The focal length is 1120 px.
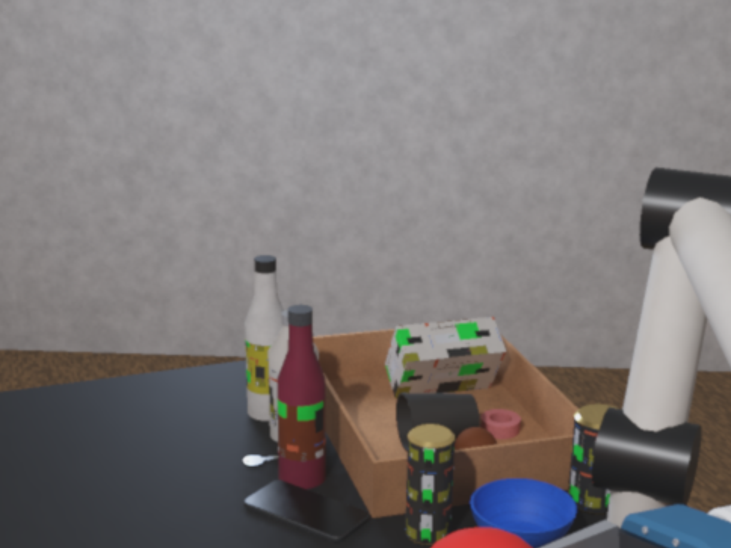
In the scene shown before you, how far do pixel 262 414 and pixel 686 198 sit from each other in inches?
28.51

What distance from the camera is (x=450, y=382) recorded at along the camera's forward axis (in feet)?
5.394

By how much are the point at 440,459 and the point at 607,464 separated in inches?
8.79

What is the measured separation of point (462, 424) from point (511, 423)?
0.297 ft

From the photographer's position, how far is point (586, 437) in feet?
4.315

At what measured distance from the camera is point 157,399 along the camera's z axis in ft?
5.391

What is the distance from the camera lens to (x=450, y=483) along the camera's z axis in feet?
4.145

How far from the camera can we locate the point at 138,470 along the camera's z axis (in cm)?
144.3

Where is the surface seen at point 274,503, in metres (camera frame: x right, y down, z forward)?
(-0.111, 0.278, 1.351)

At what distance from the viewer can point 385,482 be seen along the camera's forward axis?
4.347 feet

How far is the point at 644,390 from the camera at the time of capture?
1.085 meters

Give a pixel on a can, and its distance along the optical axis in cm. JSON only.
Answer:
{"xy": [429, 483], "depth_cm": 124.8}

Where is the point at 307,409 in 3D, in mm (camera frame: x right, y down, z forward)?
(-71, 166, 1365)

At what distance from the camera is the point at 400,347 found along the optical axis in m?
1.593

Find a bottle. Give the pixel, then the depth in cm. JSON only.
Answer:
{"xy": [262, 335], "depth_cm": 153.9}
